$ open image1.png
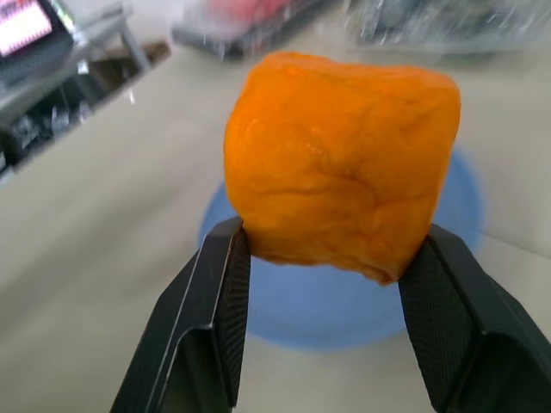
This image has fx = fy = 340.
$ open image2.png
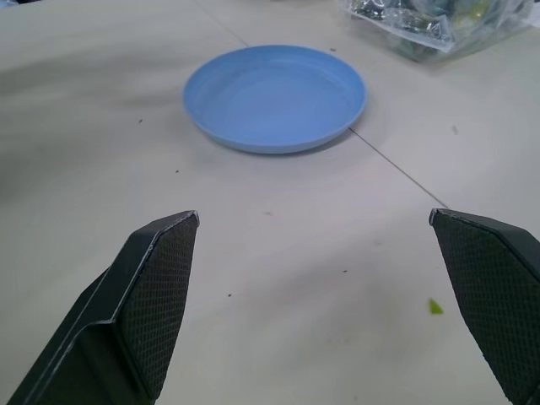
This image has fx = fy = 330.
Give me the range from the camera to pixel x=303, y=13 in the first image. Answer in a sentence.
The distance from the camera to pixel x=303, y=13 in the first image is 52cm.
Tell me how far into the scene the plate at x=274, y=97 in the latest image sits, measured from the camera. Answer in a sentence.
The plate at x=274, y=97 in the latest image appears at a camera distance of 39cm.
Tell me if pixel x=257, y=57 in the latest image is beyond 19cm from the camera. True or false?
true
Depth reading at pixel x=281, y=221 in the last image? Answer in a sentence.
From the lens, pixel x=281, y=221 in the last image is about 27cm away.
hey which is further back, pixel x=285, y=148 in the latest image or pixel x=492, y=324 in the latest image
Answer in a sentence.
As for pixel x=285, y=148 in the latest image and pixel x=492, y=324 in the latest image, the farther away is pixel x=285, y=148 in the latest image.
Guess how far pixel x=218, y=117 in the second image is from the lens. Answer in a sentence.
Pixel x=218, y=117 in the second image has a depth from the camera of 36cm.
